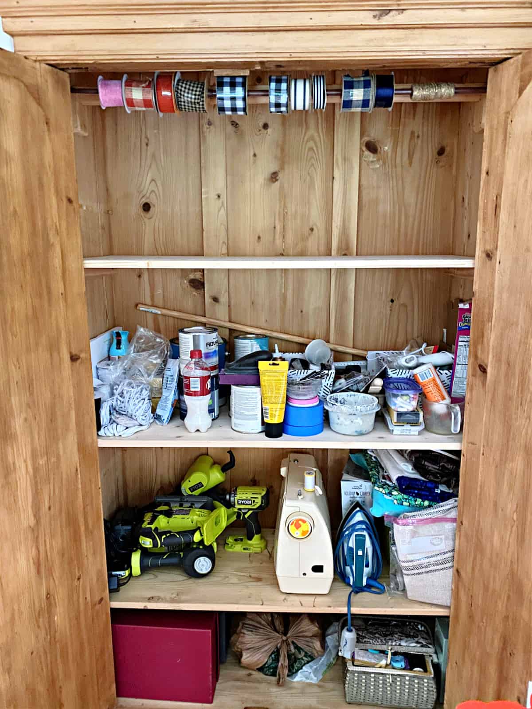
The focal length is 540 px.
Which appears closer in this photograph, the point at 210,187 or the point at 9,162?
the point at 9,162

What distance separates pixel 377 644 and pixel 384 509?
1.41 ft

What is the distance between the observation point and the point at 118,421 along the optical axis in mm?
1490

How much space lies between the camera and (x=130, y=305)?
1773 millimetres

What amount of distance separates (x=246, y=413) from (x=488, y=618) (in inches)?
30.5

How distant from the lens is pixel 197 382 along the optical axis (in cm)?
147

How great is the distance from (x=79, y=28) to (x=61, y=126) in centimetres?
21

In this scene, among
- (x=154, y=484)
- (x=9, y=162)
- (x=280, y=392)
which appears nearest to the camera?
(x=9, y=162)

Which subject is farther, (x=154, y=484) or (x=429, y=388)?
(x=154, y=484)

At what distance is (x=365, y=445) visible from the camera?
4.71 feet

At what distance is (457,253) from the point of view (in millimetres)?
1632

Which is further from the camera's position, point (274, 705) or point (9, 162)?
point (274, 705)

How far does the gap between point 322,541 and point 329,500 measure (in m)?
0.36

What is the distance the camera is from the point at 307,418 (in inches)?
57.8

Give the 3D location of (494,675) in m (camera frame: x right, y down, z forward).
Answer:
(0.53, 0.75, 1.25)

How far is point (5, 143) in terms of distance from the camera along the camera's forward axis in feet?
3.42

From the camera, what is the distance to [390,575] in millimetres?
1603

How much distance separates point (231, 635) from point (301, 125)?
166 cm

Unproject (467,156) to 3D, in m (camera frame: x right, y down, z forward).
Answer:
(0.58, -0.57, 1.55)

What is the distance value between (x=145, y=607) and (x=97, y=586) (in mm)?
159

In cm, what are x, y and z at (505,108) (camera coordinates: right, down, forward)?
(51, -53, 116)

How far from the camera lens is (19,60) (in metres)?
1.11

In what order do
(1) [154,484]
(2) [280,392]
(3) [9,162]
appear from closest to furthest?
(3) [9,162] < (2) [280,392] < (1) [154,484]
